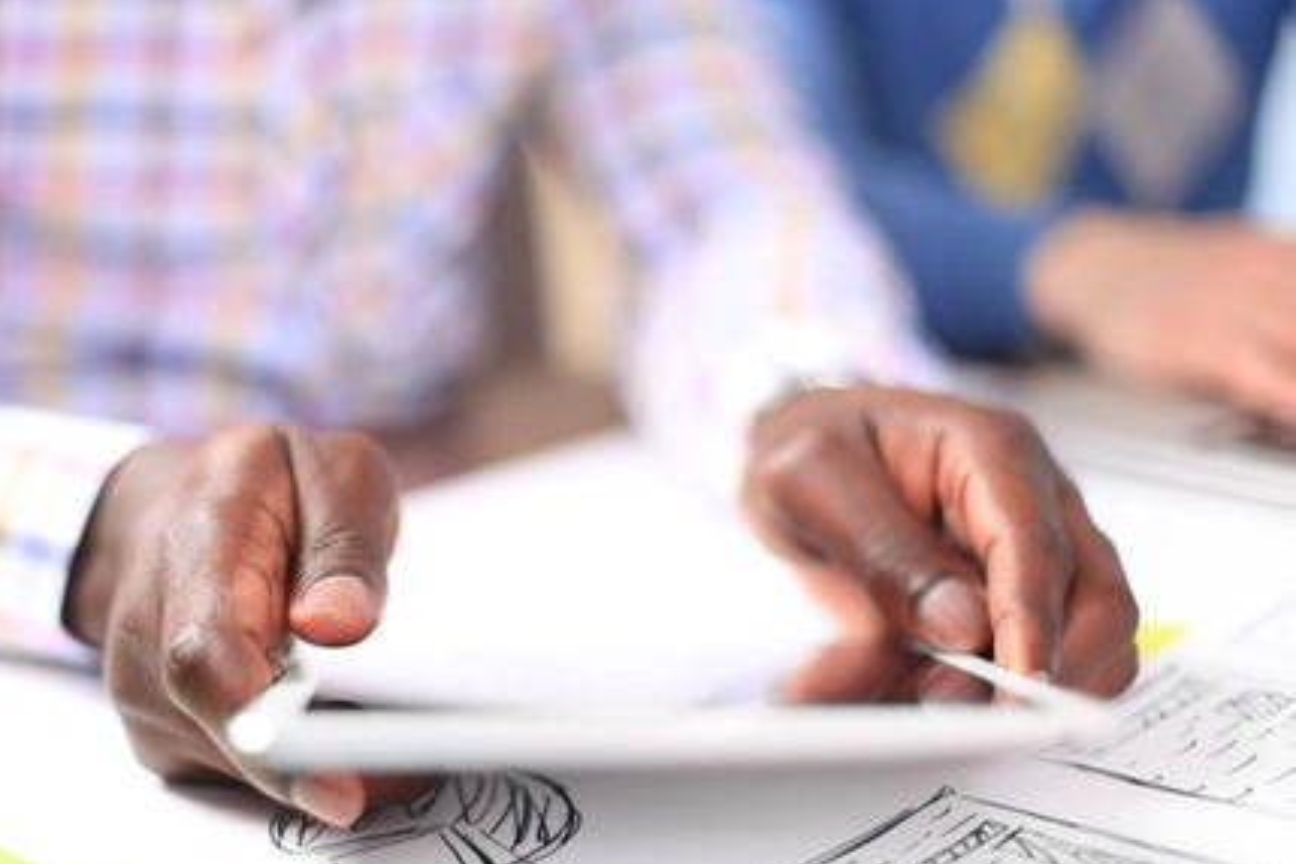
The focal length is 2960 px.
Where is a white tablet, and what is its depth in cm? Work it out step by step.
Position in the image: (690, 729)
Opposite edges: (225, 735), (1101, 705)
Size in the image = √((1101 - 225)² + (735 - 705)²) = 877 px
Physical size ≈ 23.5 cm
Distance = focal length × physical size / size in the image = 2960 × 23.5 / 877 = 79.3 cm
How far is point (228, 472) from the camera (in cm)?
97.4
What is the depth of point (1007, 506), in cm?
100.0
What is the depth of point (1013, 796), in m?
0.943
